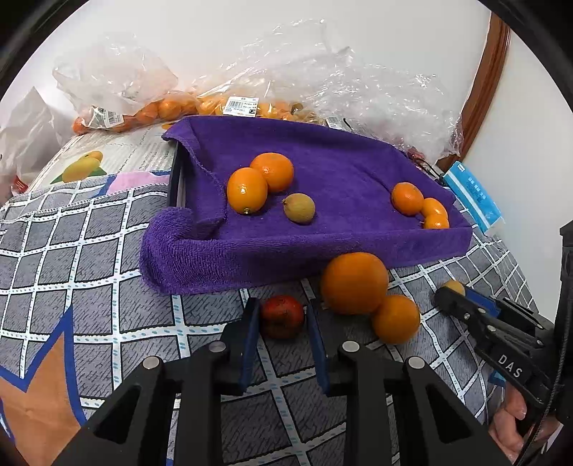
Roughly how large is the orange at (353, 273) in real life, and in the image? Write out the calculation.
Physical span ≈ 3.5 cm
Endpoints: (353, 252), (355, 313)
Apparent span = √((355 − 353)² + (313 − 252)²) = 61 px
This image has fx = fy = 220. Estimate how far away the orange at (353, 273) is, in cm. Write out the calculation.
Depth = focal length × physical span ÷ apparent span = 220 × 3.5 ÷ 61 = 12.6 cm
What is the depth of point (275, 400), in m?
0.092
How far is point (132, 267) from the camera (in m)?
0.118
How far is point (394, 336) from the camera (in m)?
0.116
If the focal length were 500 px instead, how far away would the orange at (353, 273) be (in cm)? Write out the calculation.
Depth = focal length × physical span ÷ apparent span = 500 × 3.5 ÷ 61 = 28.7 cm
